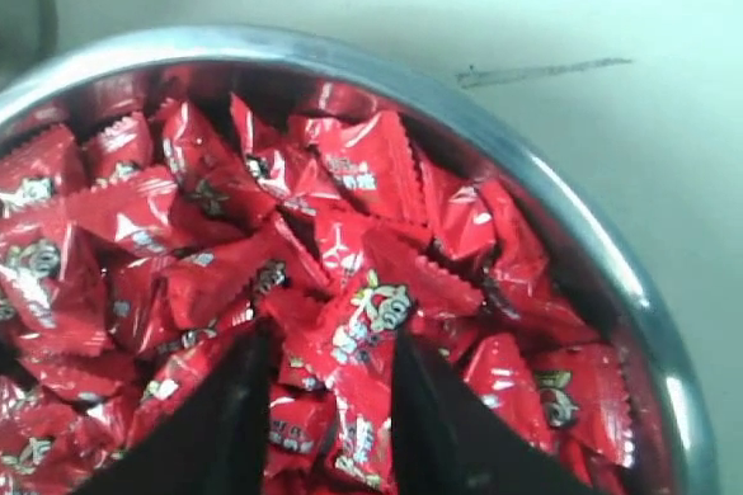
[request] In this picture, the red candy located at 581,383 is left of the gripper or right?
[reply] Right.
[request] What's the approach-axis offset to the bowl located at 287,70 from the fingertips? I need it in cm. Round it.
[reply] 4 cm.
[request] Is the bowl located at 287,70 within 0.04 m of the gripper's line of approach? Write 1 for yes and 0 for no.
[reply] 0
